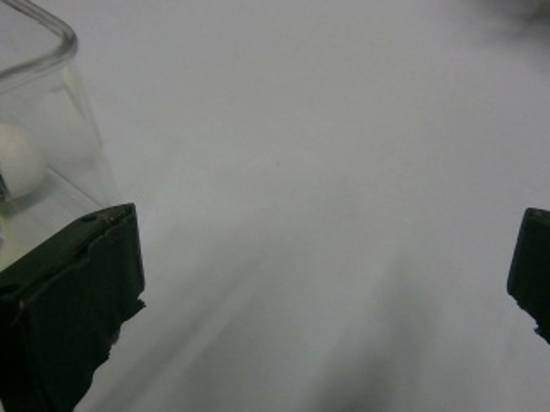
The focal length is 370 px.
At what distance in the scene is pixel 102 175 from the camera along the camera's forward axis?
0.514 feet

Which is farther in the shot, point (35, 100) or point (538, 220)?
point (35, 100)

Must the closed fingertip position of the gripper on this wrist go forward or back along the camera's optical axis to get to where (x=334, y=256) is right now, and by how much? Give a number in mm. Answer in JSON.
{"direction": "forward", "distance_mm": 33}

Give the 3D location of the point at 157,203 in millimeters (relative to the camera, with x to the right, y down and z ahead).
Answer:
(-47, -1, 151)

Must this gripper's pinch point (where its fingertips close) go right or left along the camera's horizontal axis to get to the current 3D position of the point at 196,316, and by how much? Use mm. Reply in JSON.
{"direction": "left", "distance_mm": 41}

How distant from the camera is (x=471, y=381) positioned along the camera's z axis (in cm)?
12.1

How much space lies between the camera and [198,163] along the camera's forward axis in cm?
16.7

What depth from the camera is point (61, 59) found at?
20.1 centimetres

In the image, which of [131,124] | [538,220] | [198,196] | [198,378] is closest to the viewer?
[538,220]

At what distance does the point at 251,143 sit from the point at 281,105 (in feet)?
0.113

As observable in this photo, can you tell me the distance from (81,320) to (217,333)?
60 mm

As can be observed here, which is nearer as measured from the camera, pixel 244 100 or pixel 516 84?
pixel 244 100

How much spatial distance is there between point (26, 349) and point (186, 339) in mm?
68

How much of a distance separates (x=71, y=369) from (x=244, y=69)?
0.185 metres

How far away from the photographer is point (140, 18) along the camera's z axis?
0.776ft

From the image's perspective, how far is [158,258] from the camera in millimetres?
137

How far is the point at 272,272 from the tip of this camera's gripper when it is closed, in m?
0.036

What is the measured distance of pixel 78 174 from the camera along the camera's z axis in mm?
155

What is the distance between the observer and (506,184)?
181 millimetres

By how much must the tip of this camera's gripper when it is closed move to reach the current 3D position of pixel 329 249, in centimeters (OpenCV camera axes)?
(0.7, 1.1, 3.5)

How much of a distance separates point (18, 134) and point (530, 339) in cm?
21.9

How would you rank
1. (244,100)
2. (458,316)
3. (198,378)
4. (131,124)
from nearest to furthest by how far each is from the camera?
(198,378)
(458,316)
(131,124)
(244,100)

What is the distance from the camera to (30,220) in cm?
14.0

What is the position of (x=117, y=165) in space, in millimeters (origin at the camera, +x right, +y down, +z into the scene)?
(-67, -17, 161)

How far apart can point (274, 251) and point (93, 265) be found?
79 mm

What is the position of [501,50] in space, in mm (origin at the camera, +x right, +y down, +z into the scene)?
(170, -117, 271)

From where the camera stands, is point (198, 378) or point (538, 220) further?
point (198, 378)
